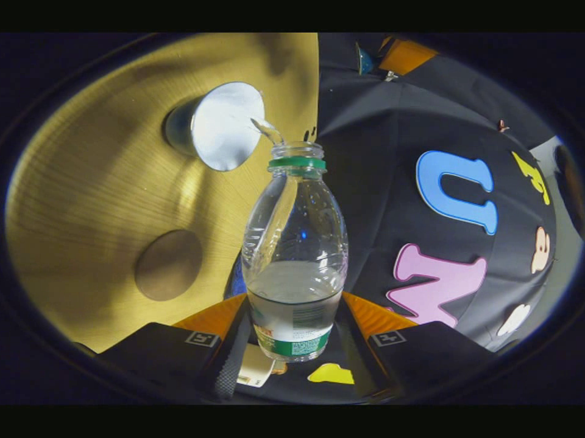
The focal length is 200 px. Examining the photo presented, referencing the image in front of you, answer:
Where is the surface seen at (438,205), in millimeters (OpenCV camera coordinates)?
(445, -49, 469)

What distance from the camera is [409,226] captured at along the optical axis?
0.516 m

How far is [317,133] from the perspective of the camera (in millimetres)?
563

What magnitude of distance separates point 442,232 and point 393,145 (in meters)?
0.341

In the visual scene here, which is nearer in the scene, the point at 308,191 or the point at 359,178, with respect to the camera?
the point at 308,191

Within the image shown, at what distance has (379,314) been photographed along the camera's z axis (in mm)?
97

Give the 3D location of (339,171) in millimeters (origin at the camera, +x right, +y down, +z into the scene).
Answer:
(143, -166, 571)

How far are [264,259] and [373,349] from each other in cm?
7.6

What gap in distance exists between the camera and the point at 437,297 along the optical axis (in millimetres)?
425

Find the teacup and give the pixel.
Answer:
(220, 125)

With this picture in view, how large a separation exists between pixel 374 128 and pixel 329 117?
0.484 feet

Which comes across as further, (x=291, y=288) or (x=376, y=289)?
(x=376, y=289)

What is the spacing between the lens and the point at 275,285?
9.8cm

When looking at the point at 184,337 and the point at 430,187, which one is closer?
the point at 184,337

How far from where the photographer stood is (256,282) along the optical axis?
0.103 meters

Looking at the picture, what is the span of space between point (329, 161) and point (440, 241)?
46.1 cm

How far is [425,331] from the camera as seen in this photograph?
6.3 cm

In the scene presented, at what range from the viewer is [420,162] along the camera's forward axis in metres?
0.466

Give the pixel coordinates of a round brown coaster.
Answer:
(168, 265)

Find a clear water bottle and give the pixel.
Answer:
(295,243)
